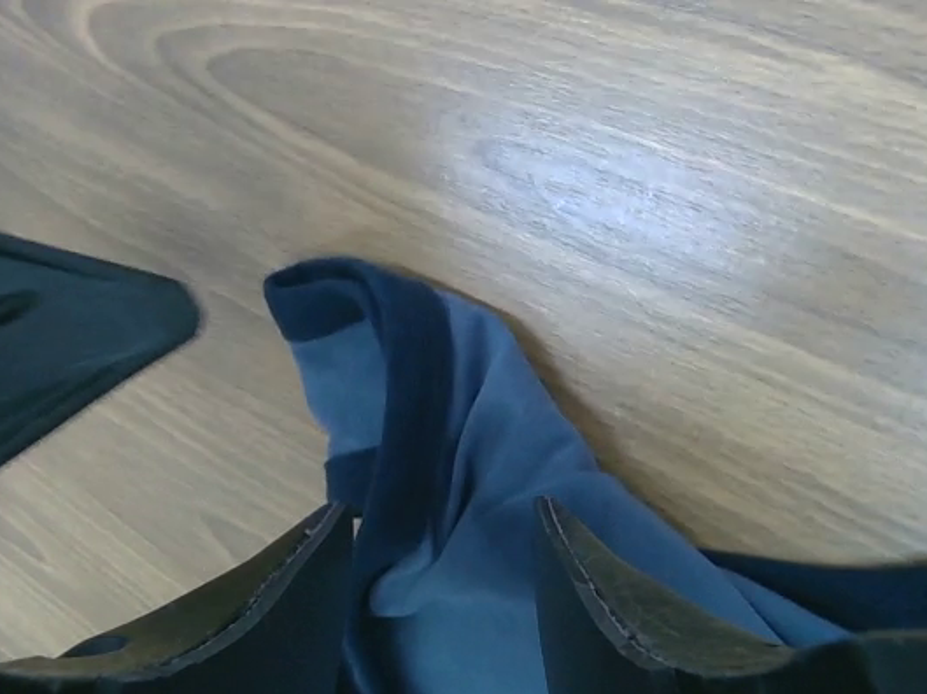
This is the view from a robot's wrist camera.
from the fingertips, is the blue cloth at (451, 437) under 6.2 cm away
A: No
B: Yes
B
